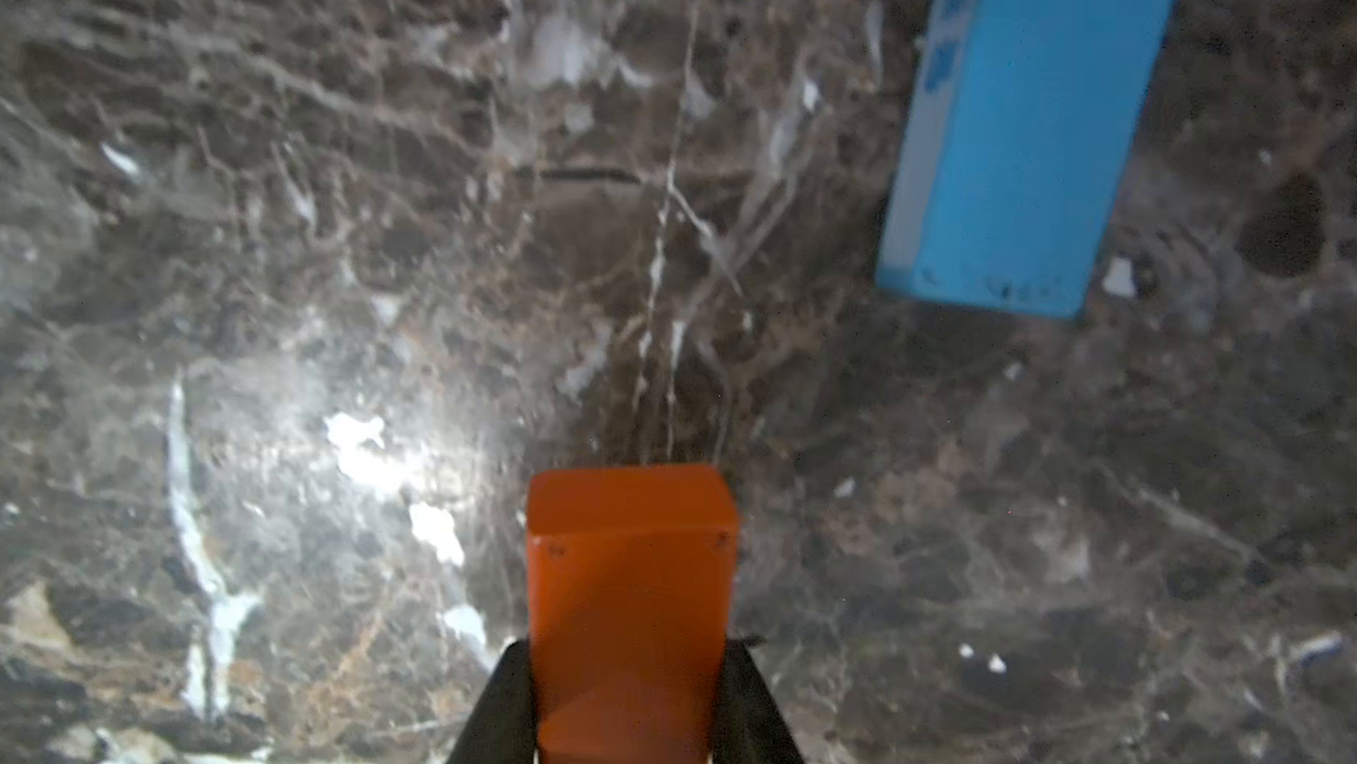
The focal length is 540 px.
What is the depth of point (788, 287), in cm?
10.0
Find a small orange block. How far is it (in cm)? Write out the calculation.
Location: (635, 535)
Edges: (531, 647), (722, 647)
Size in the image = 722 - 531 = 191 px
Physical size ≈ 2.8 cm
Distance from the camera = focal length × physical size / size in the image = 540 × 2.8 / 191 = 7.9 cm
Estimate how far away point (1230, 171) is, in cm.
9.6
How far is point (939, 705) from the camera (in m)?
0.121
